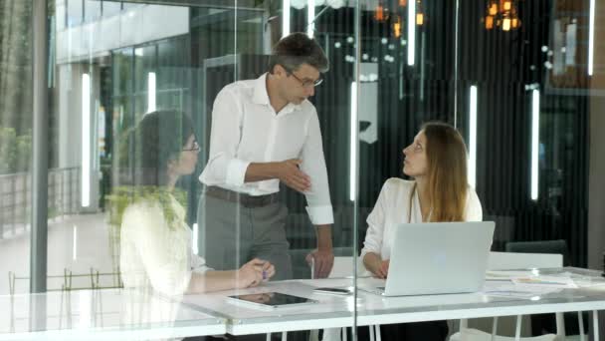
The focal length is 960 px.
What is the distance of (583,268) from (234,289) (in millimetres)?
1988

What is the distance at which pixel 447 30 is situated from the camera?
3.92 m

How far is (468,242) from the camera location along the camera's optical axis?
10.7 ft

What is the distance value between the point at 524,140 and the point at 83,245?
2.14m

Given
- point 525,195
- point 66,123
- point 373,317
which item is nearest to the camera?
point 66,123

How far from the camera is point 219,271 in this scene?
110 inches

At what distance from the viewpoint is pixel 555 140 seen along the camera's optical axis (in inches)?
163

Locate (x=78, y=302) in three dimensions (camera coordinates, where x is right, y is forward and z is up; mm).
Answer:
(-613, 2629, -360)

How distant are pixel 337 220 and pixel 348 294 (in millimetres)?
240

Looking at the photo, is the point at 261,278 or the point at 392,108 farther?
the point at 392,108

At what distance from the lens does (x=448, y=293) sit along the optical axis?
10.9 feet

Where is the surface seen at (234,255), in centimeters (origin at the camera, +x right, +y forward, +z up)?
(-20, 282, -25)

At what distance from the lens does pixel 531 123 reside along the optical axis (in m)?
4.08

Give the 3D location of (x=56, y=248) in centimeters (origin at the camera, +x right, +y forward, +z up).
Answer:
(-66, 259, -21)

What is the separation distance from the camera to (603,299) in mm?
3668

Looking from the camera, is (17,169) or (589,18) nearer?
(17,169)

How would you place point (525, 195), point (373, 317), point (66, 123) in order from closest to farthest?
point (66, 123) < point (373, 317) < point (525, 195)

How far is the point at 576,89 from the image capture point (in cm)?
423

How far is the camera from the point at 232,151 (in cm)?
282

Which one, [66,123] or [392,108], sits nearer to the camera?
[66,123]

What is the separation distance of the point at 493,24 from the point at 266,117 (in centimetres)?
159

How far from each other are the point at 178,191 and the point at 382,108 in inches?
45.4

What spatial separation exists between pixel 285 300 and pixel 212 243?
29 cm
